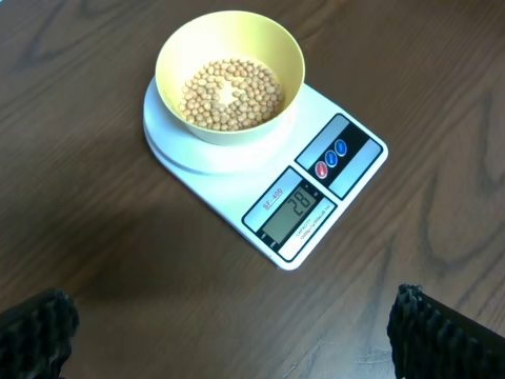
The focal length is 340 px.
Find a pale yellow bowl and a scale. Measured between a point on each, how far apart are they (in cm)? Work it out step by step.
Pale yellow bowl: at (230, 33), depth ≈ 30.2 cm
Scale: at (280, 183), depth ≈ 30.0 cm
Gap in the image plane ≈ 14.0 cm
Depth gap = 30.2 − 30.0 = 0.2 cm
Straight-line distance = √(gap in the image plane² + depth gap²) = √(14.0² + 0.2²) = 14.0 cm
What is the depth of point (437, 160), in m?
0.323
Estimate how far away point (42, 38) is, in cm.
40.2
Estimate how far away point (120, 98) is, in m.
0.365
